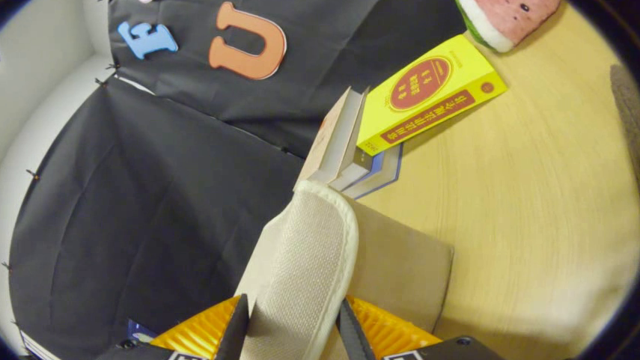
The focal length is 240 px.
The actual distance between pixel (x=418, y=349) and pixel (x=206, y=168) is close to 110.8 centimetres.
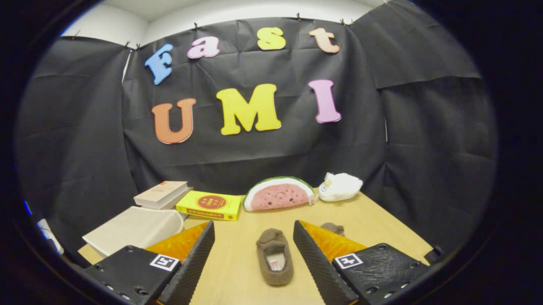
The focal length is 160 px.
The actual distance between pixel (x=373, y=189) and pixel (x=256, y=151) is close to 86.6 centimetres.
